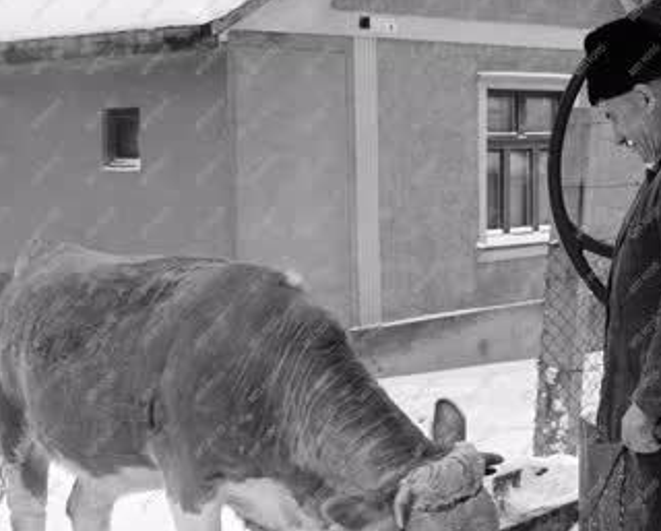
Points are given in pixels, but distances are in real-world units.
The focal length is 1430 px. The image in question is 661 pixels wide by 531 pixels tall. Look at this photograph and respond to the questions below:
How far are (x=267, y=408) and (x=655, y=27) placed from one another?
1.87 m

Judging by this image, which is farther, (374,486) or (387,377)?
(387,377)

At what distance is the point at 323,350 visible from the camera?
499 centimetres

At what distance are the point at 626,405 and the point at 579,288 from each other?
348cm

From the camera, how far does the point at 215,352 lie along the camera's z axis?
16.7 feet

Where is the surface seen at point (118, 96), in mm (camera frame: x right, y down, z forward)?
(-1915, -1532, 12884)

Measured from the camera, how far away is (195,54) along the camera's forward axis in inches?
481

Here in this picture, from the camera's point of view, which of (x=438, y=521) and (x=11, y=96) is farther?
(x=11, y=96)

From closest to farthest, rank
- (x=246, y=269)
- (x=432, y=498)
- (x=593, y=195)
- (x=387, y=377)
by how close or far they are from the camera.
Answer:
(x=432, y=498) < (x=246, y=269) < (x=387, y=377) < (x=593, y=195)

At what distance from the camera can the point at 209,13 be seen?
36.2 ft

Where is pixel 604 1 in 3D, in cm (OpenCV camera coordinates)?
(305, -294, 1588)

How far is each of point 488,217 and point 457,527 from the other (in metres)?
10.5

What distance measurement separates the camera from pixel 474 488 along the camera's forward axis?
4309mm

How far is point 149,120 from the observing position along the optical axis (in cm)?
1265

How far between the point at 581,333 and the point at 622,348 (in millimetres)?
3505

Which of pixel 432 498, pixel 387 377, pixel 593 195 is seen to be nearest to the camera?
pixel 432 498

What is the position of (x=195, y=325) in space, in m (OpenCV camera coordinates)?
(-0.49, 0.22, 5.21)

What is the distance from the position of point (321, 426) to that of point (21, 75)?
9667 millimetres

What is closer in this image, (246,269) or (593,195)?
(246,269)

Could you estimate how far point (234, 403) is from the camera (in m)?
5.00

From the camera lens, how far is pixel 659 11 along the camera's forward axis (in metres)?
4.88

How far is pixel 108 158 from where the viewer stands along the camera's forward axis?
13.1 metres

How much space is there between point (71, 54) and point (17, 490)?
678 centimetres
